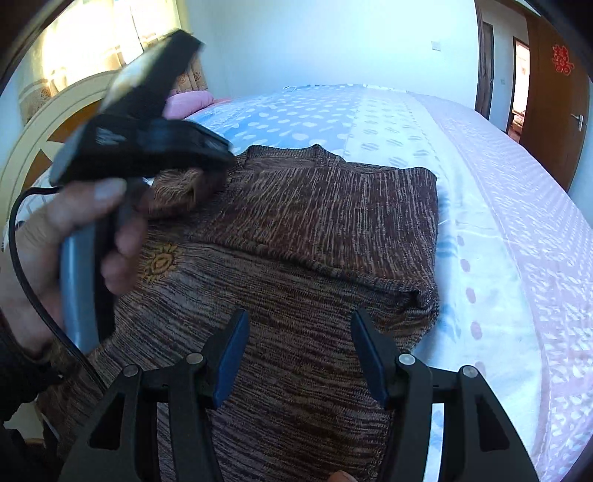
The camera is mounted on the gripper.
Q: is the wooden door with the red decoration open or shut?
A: it's open
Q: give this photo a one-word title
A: bedroom
Q: Give me the depth of the point @ (178, 189). (in cm) Use a full sentence.
A: The point @ (178, 189) is at a depth of 30.1cm.
Q: what is the distance from camera to the surface at (237, 78) minus the distance to the surface at (293, 135)
(in cm) Use a full sentence.
A: The front-to-back separation from the surface at (293, 135) back to the surface at (237, 78) is 136.8cm.
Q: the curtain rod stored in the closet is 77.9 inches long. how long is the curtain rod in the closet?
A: the curtain rod is 77.9 inches long.
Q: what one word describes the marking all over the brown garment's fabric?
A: streaks
